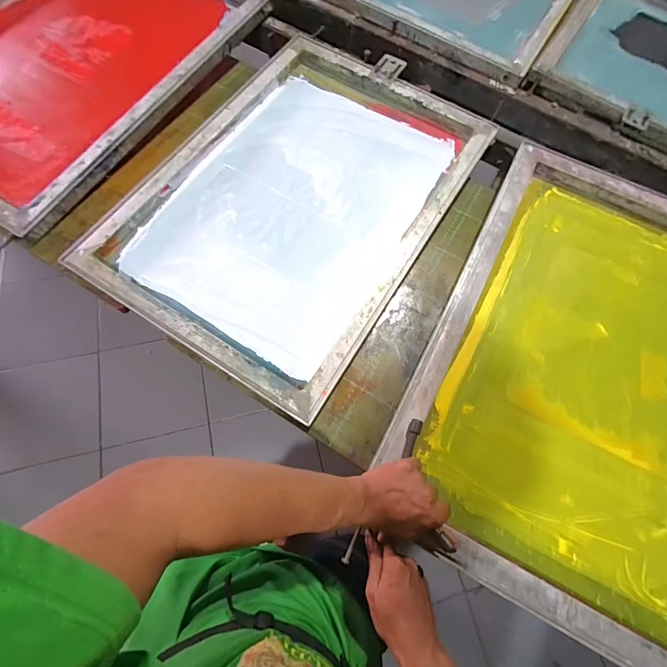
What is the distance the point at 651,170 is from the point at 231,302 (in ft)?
3.014

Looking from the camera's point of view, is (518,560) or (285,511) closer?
(285,511)

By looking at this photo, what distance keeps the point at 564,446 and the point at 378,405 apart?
28.0 cm

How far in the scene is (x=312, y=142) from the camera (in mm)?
678

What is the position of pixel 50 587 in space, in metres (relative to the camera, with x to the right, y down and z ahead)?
(-0.132, 0.119, 0.159)

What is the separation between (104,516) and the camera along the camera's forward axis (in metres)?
0.204

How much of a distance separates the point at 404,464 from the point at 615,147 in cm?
83.2

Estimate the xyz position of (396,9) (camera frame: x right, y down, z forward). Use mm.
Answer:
(153, -786, 824)

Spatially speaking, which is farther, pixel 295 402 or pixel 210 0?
pixel 210 0

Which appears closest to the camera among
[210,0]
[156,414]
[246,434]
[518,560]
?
[518,560]

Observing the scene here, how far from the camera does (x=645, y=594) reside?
44.8 cm

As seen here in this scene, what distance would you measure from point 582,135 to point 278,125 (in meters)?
0.661

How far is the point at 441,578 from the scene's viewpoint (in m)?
1.238

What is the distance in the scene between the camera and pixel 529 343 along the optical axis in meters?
0.552

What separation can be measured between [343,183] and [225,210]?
224 mm

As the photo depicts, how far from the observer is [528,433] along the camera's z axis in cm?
50.2

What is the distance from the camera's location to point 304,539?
1.197 metres

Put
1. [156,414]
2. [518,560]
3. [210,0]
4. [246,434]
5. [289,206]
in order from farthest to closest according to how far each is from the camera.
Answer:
1. [156,414]
2. [246,434]
3. [210,0]
4. [289,206]
5. [518,560]

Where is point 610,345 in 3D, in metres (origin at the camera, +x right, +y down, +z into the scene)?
(0.456, 0.020, 0.560)

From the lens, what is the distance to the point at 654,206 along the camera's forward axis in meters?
0.635

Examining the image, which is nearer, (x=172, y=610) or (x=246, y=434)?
(x=172, y=610)

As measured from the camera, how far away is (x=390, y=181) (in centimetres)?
65.5

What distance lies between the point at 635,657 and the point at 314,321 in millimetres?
584
